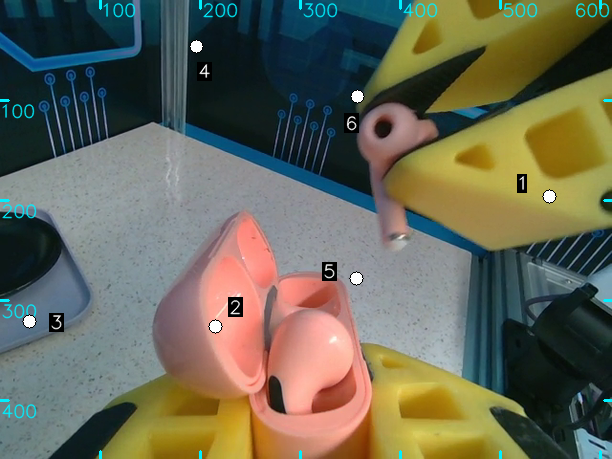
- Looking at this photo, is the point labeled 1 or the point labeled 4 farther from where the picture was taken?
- the point labeled 4
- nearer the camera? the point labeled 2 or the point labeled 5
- the point labeled 2
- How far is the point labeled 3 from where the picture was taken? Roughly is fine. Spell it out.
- thirty-eight centimetres
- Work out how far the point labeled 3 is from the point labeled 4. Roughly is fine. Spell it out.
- sixty-one centimetres
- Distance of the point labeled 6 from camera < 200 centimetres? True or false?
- true
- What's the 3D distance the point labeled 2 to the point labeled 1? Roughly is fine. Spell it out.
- six centimetres
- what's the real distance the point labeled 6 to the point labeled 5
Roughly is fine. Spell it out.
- thirty-five centimetres
